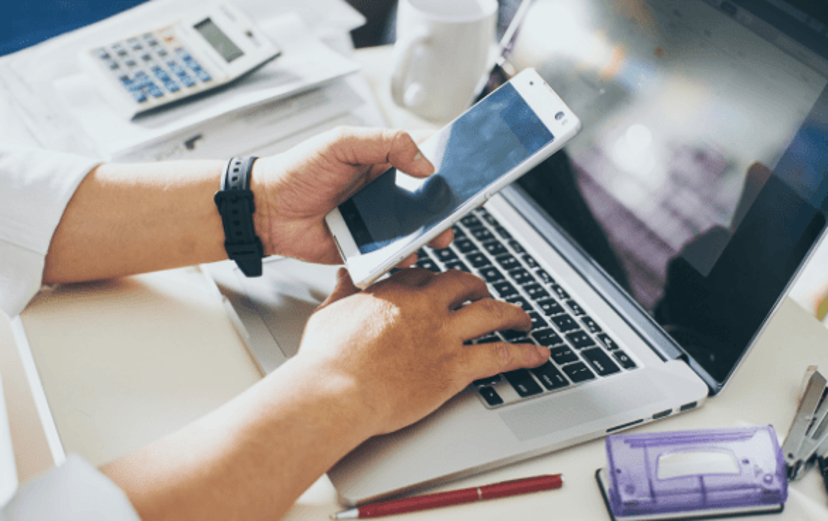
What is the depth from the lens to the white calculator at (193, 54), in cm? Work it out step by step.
Edges: (99, 88), (260, 29)
True size across the line of sight ≈ 20.4 cm
Size in pixels = √((260 - 99)² + (88 - 29)²) = 171 px
Focal length ≈ 630 px
Distance from the camera = focal length × true size / size in pixels = 630 × 20.4 / 171 = 75.2 cm
